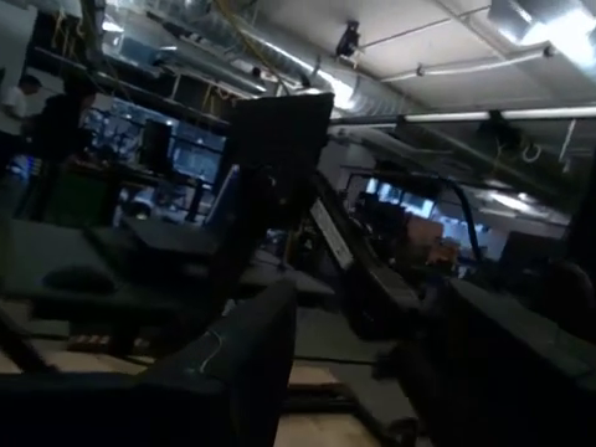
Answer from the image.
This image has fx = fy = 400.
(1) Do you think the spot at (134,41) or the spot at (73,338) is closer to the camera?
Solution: The spot at (73,338).
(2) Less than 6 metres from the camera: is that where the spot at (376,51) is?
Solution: Yes.
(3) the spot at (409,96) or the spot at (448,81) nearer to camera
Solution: The spot at (448,81).
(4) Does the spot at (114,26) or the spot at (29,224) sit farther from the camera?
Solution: The spot at (114,26).
